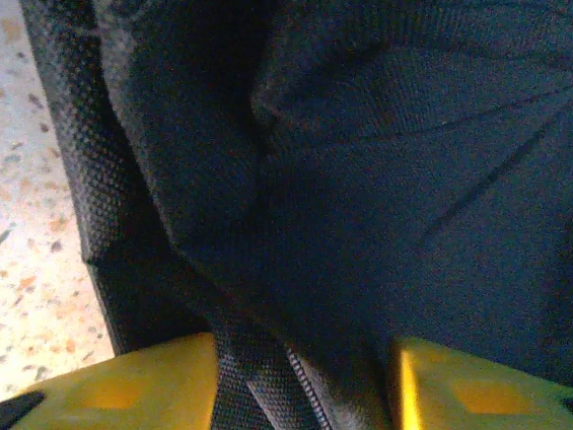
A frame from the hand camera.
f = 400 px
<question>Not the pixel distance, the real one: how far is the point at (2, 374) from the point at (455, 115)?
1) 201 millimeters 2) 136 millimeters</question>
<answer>2</answer>
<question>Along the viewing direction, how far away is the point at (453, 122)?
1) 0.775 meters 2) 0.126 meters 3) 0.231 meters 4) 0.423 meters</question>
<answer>2</answer>
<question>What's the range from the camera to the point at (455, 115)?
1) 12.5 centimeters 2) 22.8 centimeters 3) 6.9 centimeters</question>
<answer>1</answer>
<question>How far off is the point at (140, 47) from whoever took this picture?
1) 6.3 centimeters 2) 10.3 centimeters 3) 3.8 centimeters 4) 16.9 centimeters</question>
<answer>1</answer>
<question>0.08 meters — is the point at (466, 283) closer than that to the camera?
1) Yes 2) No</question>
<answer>2</answer>
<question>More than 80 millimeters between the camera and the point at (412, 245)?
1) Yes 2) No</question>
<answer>1</answer>
